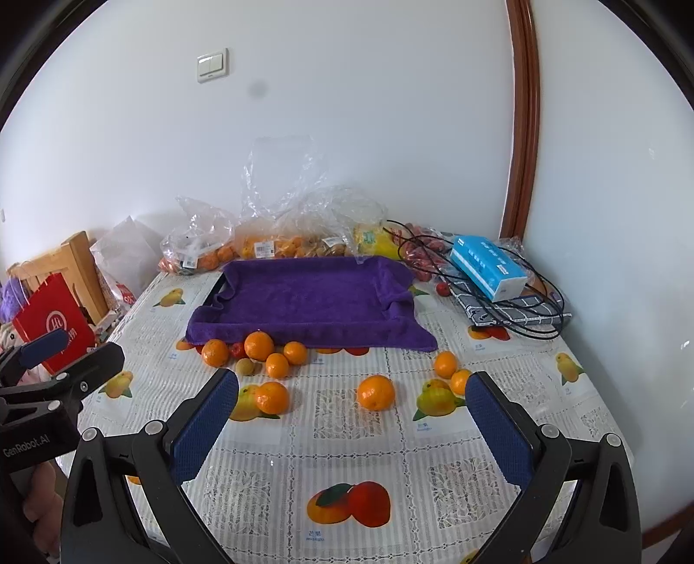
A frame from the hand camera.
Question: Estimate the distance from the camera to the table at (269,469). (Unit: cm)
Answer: around 23.5 centimeters

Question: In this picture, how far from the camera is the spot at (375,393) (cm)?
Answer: around 29.0 centimeters

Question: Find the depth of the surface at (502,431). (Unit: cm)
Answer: around 7.3 centimeters

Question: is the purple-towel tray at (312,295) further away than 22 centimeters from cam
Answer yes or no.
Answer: yes

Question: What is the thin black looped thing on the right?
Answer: It is a coiled black cable.

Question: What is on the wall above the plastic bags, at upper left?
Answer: A light switch

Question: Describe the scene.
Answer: A table with a fruit-print cloth stands against a pale wall, with loose oranges and a purple cloth on it. Clear plastic bags, some with fruit inside, sit along the back, and a blue box and black cable lie on the right. Black gripper fingers with dark blue pads reach in from the edges.

